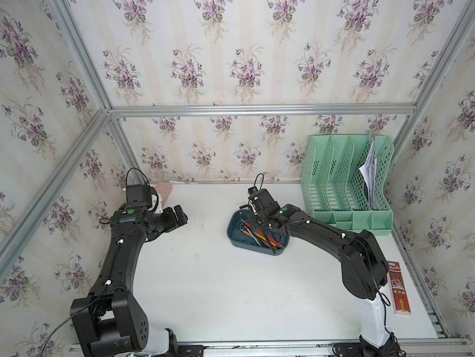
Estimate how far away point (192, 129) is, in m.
1.058
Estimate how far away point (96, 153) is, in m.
0.918
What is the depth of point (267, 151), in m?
1.154
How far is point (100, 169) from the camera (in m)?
0.944
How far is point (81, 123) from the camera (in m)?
0.839
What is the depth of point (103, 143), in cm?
99.4
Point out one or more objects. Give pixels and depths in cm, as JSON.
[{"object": "long black hex key", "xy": [252, 233], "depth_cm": 101.6}, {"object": "pink case", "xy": [163, 187], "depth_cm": 117.7}]
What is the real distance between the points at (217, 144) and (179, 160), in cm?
21.5
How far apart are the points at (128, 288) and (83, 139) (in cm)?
60.8
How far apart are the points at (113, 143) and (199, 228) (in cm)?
50.3
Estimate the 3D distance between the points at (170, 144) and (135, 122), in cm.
16.0
